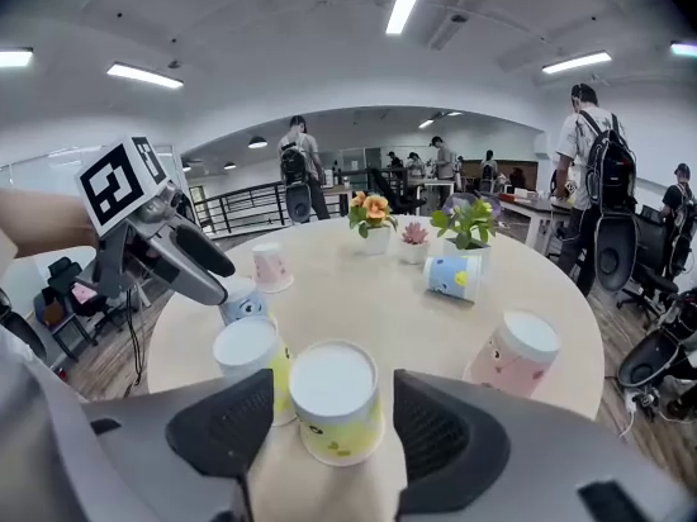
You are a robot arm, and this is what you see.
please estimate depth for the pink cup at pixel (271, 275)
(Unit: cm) Roughly 34.2 cm from the viewpoint.
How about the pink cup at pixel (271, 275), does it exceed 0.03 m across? Yes
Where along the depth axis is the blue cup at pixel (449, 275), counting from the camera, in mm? Somewhere near 253 mm.
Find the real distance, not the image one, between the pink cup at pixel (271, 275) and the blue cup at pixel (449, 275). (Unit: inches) They're about 11.6 in apart.
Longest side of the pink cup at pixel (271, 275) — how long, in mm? I'd say 91 mm.
